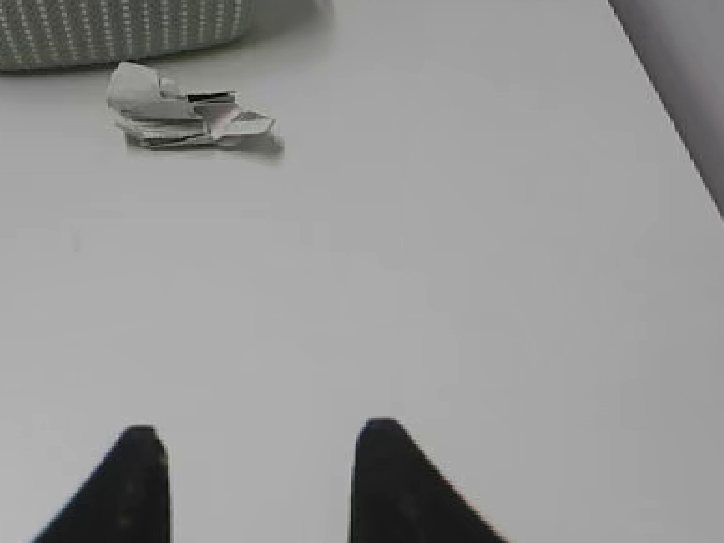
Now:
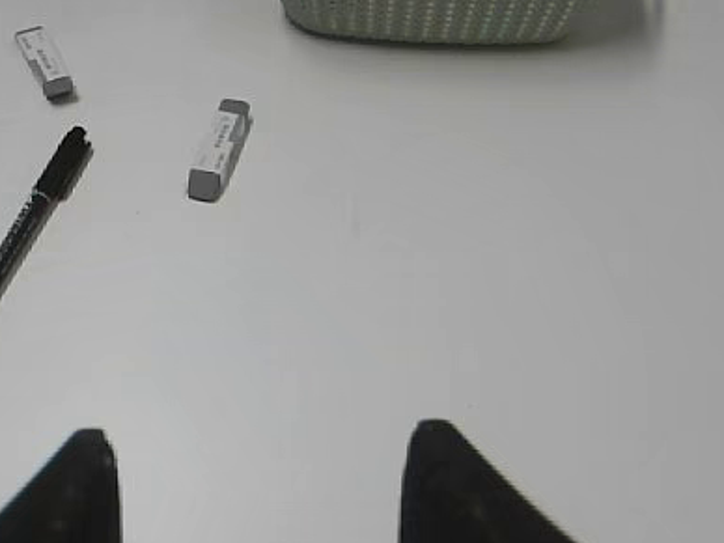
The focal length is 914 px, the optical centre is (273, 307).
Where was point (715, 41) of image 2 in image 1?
[379, 14]
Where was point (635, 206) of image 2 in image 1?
[334, 177]
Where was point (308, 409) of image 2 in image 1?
[59, 443]
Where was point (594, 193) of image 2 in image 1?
[296, 173]
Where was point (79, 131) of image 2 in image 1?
out of view
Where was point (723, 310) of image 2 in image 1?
[425, 255]
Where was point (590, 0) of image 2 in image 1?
out of view
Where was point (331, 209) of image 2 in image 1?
[49, 241]
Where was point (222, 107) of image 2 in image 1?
out of view
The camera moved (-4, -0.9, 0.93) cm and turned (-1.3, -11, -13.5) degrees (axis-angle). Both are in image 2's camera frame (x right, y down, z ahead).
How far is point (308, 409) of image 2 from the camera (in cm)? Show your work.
Match in image 1: (59, 443)
Lens distortion: small
With the camera's turn undone = (59, 443) rotated by (1.3, 11, 13.5) degrees = (215, 387)
Disparity in x = 215 - 308 = -93 px
Pixels from centre = 215 - 273 = -58 px
Depth = (focal length × move right - pixels from centre × move ahead) / disparity = (914 × (-4) - (-58) × 0.93) / (-93) = (-3656 - (-53.94)) / (-93) = -3602.06 / (-93) = 38.7 cm
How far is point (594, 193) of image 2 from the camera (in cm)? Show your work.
Match in image 1: (296, 173)
Lens distortion: small
With the camera's turn undone = (296, 173) rotated by (1.3, 11, 13.5) degrees = (508, 178)
Disparity in x = 508 - 594 = -86 px
Pixels from centre = 508 - 273 = 235 px
Depth = (focal length × move right - pixels from centre × move ahead) / disparity = (914 × (-4) - 235 × 0.93) / (-86) = (-3656 - 218.55) / (-86) = -3874.55 / (-86) = 45.1 cm
